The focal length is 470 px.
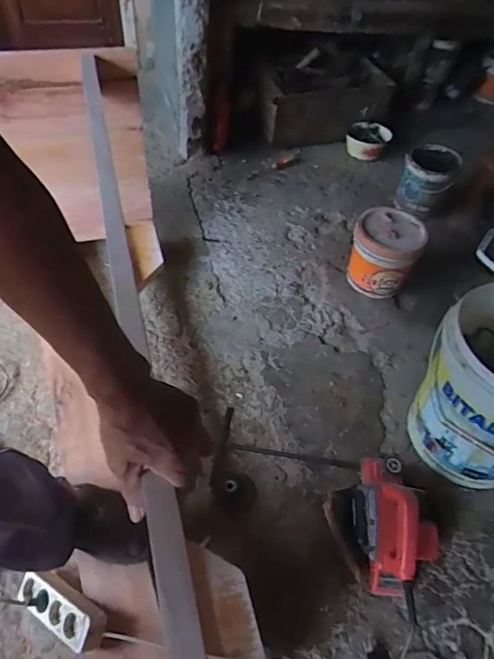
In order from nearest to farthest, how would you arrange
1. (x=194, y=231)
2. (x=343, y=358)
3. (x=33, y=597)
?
(x=33, y=597) < (x=343, y=358) < (x=194, y=231)

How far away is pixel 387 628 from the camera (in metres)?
0.868

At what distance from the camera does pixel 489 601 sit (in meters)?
0.919

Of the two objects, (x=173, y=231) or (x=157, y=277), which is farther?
(x=173, y=231)

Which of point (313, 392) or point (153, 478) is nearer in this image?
point (153, 478)

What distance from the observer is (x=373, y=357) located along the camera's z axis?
127.8 cm

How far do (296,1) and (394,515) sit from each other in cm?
169.6

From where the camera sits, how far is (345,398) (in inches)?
46.10

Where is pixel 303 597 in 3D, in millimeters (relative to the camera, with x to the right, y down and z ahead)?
(108, 510, 896)

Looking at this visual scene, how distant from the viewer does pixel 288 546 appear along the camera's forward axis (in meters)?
0.961

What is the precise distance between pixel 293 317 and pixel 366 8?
1.289 metres

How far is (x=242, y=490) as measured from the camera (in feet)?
3.347

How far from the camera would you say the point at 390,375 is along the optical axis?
1241 mm

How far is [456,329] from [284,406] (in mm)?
452

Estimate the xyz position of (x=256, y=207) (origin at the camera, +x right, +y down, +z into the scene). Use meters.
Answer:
(0.033, -0.436, 1.683)

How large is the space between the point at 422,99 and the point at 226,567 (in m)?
2.012

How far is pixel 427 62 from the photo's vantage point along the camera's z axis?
2125mm

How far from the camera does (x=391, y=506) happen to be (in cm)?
90.9

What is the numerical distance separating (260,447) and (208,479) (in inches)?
5.52

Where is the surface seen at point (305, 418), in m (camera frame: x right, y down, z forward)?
(0.143, 0.218, 1.155)

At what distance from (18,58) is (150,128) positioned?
3.255ft

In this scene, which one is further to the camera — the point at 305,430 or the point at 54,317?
the point at 305,430

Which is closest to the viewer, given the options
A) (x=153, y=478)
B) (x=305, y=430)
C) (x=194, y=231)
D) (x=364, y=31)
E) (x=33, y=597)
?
(x=153, y=478)
